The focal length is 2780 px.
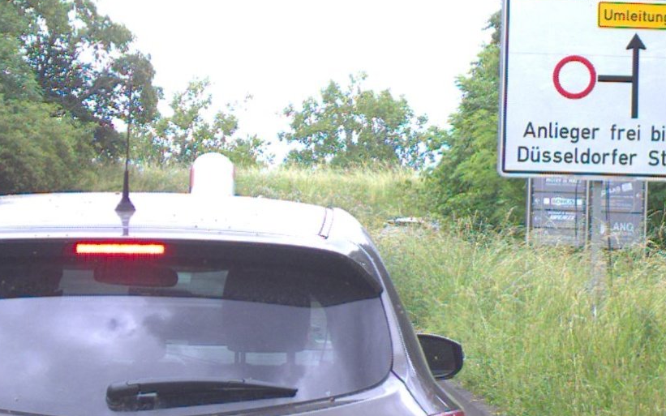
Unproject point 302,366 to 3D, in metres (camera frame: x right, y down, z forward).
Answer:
(-0.07, 0.34, 5.99)

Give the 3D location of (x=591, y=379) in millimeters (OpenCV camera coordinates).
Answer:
(1460, 962, 15704)

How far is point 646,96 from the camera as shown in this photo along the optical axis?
2224 cm

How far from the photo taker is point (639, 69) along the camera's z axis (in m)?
22.3

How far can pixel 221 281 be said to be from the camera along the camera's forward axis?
6.25 meters

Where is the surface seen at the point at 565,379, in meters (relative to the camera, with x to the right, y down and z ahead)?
(1.41, 1.03, 16.84)

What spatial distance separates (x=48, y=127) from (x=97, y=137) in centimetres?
378

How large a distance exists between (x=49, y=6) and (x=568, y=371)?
62769 millimetres

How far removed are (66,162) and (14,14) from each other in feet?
19.8

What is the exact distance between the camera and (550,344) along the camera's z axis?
17.1 metres

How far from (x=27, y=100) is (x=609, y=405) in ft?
187

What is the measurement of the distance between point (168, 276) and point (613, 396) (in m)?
8.73

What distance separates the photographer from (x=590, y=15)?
875 inches

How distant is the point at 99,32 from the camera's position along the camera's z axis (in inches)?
3098

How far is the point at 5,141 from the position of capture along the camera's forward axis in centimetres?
7178

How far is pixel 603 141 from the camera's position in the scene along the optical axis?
73.0 ft

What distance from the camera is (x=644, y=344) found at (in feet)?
53.6
